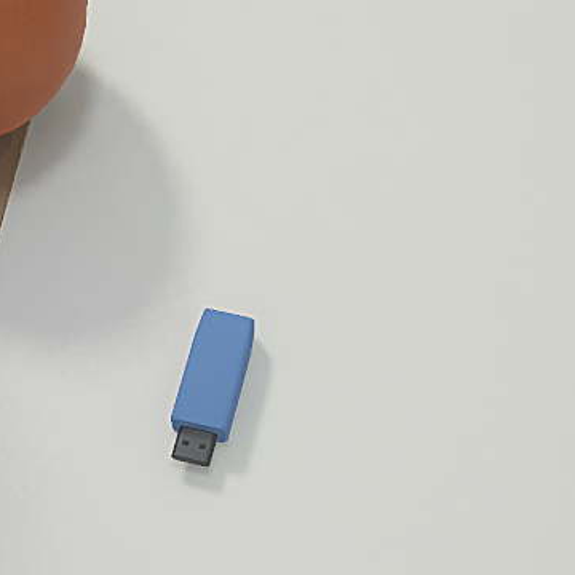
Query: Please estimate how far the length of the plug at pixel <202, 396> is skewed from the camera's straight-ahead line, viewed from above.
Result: ~11°
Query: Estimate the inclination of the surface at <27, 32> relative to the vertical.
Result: ~26°
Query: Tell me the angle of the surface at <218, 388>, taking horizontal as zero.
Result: ~0°
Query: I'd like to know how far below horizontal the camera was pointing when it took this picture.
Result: ~62°
